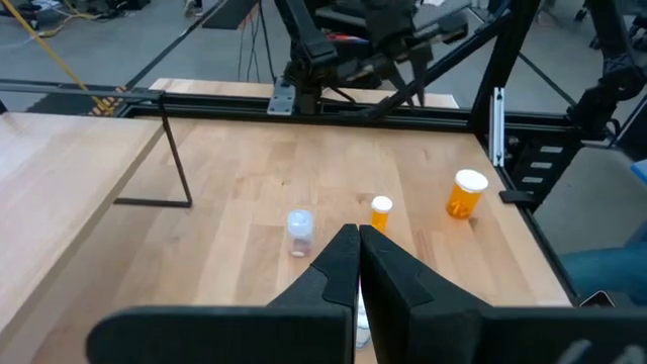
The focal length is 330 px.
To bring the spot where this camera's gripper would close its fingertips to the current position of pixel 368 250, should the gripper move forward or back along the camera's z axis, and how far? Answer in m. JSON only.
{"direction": "back", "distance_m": 0.023}

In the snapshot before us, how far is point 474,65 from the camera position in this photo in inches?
124.67

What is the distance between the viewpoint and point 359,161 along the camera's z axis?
0.599 m

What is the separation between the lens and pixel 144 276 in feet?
1.317

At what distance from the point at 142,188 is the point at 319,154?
0.303m

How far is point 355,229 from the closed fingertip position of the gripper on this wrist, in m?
0.009

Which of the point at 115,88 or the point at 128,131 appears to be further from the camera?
the point at 115,88

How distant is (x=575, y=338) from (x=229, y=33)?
3916 mm

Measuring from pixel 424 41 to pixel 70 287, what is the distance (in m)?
0.542

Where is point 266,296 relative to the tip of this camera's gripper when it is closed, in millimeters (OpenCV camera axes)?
(-81, 114, 280)

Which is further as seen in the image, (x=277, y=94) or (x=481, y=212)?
(x=277, y=94)

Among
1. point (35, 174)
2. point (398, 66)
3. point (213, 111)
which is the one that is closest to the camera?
point (35, 174)

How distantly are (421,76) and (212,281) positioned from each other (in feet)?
1.289

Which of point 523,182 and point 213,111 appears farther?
point 523,182

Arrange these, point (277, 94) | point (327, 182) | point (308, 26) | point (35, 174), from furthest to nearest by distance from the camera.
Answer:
point (277, 94), point (308, 26), point (327, 182), point (35, 174)

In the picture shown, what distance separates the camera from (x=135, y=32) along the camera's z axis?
3.293 m

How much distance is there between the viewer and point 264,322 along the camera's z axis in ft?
0.114

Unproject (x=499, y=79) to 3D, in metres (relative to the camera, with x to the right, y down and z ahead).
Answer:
(0.327, -0.199, 0.611)

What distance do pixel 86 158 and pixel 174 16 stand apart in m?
4.160

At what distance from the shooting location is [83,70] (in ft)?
8.642

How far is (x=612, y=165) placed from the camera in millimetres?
2034

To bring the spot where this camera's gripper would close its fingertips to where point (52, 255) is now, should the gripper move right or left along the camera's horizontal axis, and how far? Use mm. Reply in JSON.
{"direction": "left", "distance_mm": 221}

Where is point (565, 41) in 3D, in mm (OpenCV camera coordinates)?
(2781, -1663, 3759)

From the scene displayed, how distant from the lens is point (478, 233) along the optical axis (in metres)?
0.483

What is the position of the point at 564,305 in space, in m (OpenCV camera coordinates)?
(0.294, 0.149, 0.399)

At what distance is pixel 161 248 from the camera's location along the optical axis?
43.5 centimetres

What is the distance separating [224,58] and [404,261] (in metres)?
3.271
